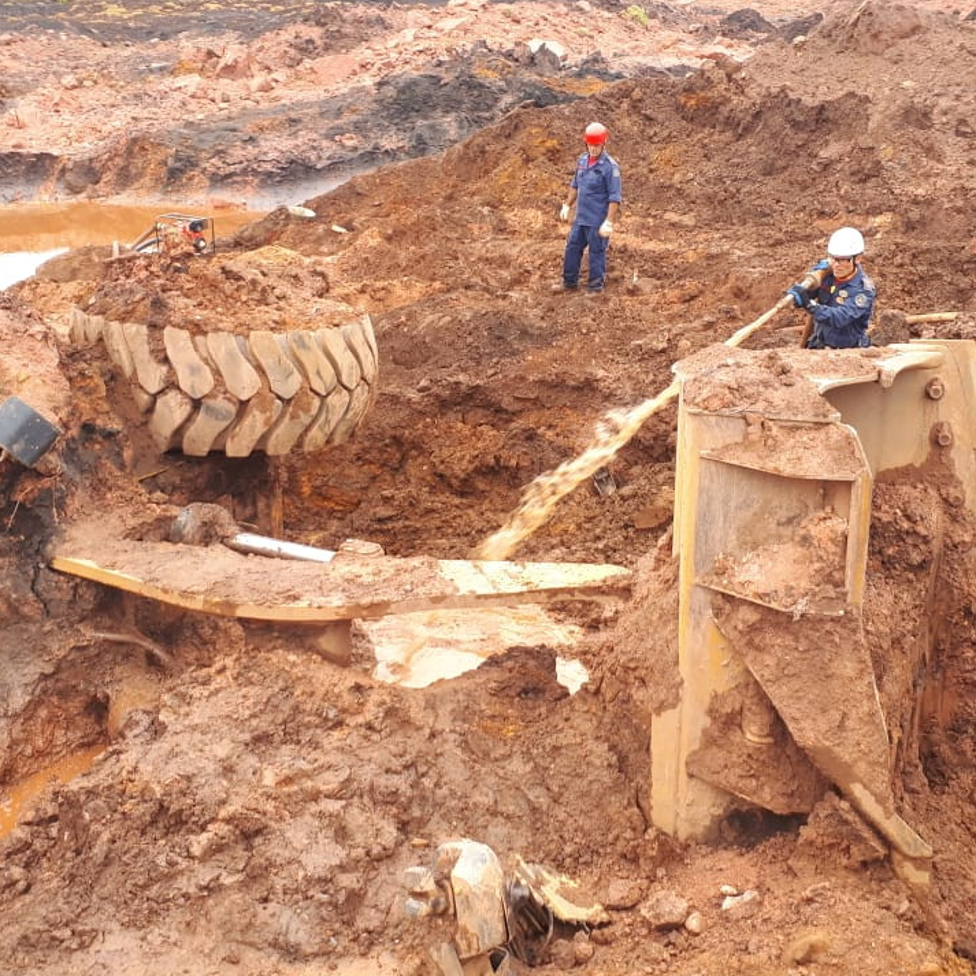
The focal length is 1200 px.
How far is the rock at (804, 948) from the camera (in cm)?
308.4
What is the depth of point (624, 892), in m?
3.486
